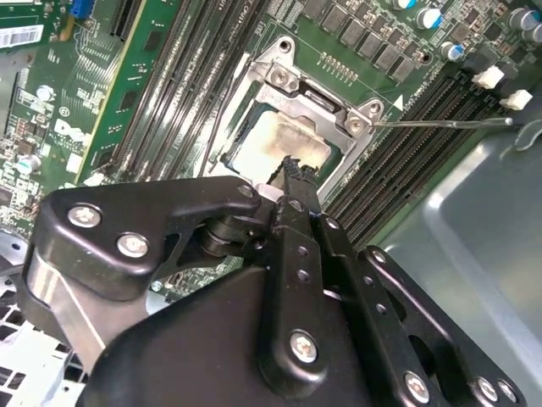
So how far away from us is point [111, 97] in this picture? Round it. 14 centimeters
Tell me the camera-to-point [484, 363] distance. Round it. 9 centimeters
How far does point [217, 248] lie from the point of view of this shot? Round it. 11 centimeters
